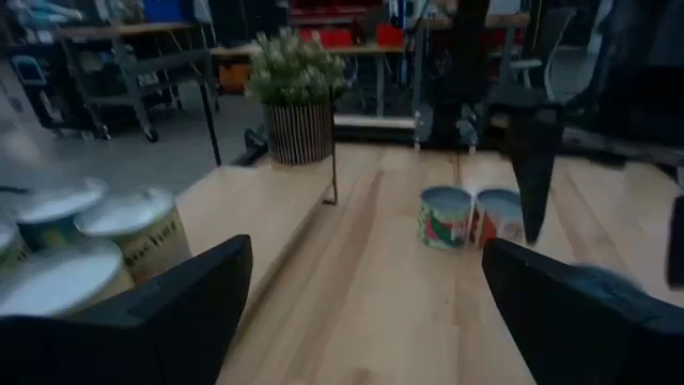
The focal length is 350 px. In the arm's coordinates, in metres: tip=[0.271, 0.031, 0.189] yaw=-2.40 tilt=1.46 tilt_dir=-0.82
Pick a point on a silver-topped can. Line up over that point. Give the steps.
Silver-topped can: at (44, 210)
Spot straight below the gripper: below the image
Error right in the image: about -0.243 m
Error up in the image: about 0.140 m
Image right, in the arm's axes = (cos(yaw), sin(yaw)) = (cos(-2.40), sin(-2.40)) = (-0.737, -0.675)
Image up, in the arm's axes = (-sin(yaw), cos(yaw)) = (0.675, -0.737)
Move = error right * image right + error up * image up = -0.243 * (-0.737, -0.675) + 0.140 * (0.675, -0.737) = (0.274, 0.061) m
New position = tip + move = (0.271, 0.031) + (0.274, 0.061) = (0.545, 0.092) m
Length of the move = sqrt(0.274^2 + 0.061^2) = 0.281 m
Lined up before moving (within 0.02 m)? 0.281 >= 0.02, so no
